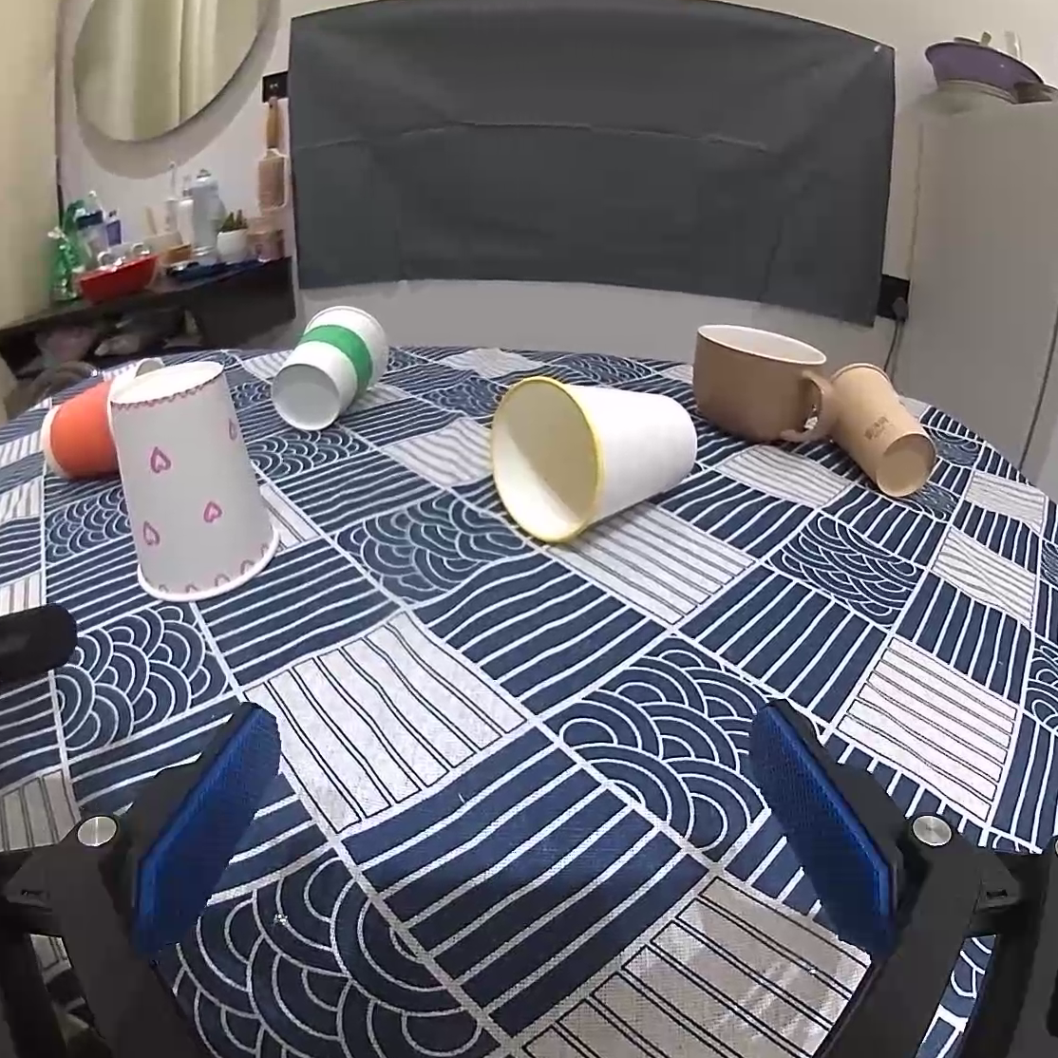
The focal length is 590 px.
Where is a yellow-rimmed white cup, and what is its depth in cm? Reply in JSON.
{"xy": [574, 454], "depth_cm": 26.4}
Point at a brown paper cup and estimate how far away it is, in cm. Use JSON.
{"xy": [875, 427], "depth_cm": 32.1}
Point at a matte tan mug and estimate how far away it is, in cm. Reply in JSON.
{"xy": [758, 385], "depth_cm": 35.5}
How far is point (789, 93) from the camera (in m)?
0.72
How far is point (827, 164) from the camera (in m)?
0.79
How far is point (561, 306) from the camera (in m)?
1.02
